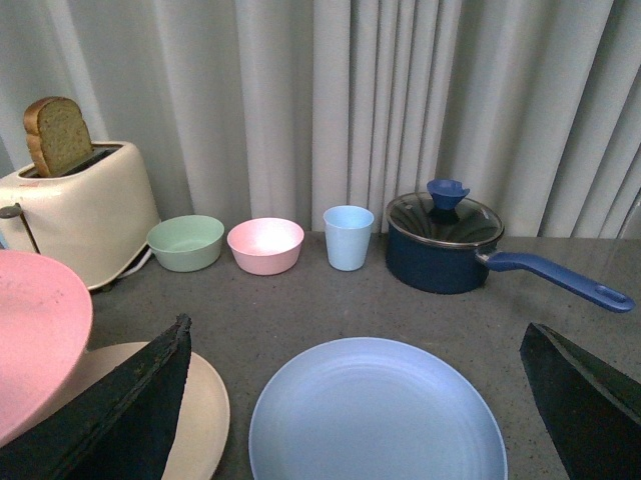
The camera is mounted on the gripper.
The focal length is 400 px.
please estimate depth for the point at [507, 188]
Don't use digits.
seventy centimetres
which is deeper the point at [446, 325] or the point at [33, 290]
the point at [446, 325]
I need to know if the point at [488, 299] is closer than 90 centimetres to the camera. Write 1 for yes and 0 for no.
1
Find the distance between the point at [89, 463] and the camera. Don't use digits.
six centimetres
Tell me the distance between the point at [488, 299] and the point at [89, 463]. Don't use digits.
fifty-seven centimetres
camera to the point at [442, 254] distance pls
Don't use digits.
fifty-three centimetres
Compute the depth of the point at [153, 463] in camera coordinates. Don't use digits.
eight centimetres
